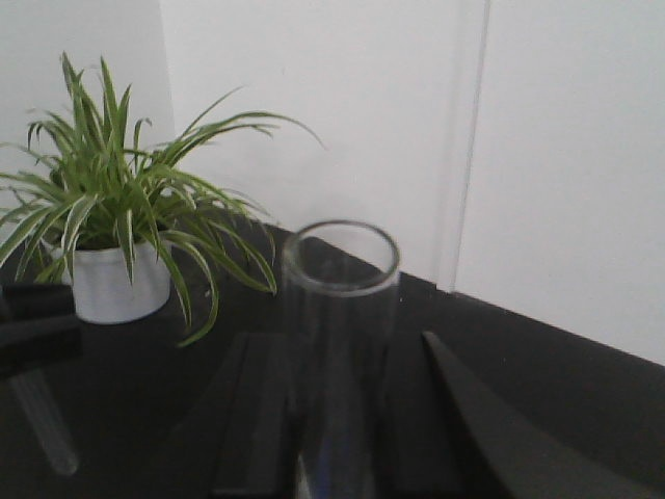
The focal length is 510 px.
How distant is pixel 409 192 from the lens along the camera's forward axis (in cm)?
86.4

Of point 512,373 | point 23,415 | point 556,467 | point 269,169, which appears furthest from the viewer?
point 269,169

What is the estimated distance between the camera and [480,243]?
81.4 centimetres

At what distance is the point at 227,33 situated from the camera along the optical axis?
1.01 meters

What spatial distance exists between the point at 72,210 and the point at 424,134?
513 mm

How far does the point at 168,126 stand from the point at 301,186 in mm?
409

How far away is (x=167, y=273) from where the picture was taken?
0.79 m

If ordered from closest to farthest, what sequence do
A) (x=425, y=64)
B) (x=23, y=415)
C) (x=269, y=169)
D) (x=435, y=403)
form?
(x=435, y=403), (x=23, y=415), (x=425, y=64), (x=269, y=169)

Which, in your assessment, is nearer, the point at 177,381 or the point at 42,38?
the point at 177,381

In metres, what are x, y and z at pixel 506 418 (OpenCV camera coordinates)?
(0.028, 0.030, 0.083)

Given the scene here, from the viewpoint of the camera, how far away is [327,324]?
93 millimetres

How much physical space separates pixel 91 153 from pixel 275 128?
1.250 ft

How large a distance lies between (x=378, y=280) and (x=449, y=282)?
796 mm

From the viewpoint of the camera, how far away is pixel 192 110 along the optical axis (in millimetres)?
1155

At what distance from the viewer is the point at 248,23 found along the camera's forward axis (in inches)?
38.19

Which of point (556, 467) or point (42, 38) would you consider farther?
point (42, 38)

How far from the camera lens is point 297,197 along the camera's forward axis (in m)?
1.03

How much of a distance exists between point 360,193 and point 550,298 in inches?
14.21

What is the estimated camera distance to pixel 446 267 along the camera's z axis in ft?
2.82

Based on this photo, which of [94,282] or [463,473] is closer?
[463,473]

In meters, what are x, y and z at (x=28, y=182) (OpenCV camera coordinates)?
(-0.388, -0.065, 0.658)

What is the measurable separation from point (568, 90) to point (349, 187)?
0.40 metres

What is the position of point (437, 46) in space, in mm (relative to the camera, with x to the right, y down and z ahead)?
(153, -275, 757)
